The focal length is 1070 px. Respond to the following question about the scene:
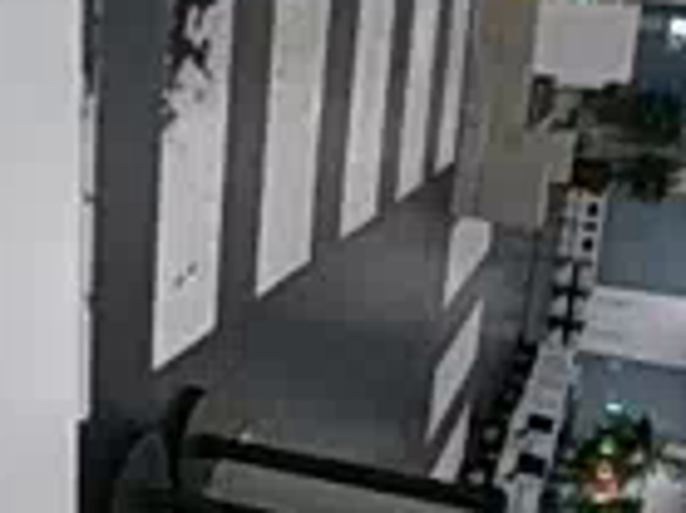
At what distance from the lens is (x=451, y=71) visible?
19.778 ft

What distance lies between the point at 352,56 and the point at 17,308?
353.1cm

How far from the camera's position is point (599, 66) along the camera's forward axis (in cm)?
884.6

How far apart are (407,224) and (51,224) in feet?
16.028

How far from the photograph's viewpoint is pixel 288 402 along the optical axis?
3.950 metres

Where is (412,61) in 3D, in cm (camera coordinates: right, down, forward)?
(30.6, -89.7, 498.9)

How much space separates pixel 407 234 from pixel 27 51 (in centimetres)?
496.5

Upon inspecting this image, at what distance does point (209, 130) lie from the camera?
2.832m

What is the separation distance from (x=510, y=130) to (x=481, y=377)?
9.703 feet

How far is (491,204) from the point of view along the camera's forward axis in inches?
269.83

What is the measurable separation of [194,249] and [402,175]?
2497 millimetres

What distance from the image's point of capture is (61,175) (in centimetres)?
64.9

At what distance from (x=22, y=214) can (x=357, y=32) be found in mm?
3541

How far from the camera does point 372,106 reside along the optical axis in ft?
14.580

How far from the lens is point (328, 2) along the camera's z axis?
11.959ft

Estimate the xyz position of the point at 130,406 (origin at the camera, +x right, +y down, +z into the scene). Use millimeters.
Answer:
(-528, 373, 2612)

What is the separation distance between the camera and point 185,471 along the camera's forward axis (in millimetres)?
2952

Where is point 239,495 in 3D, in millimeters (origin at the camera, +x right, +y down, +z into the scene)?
(-325, 741, 3282)
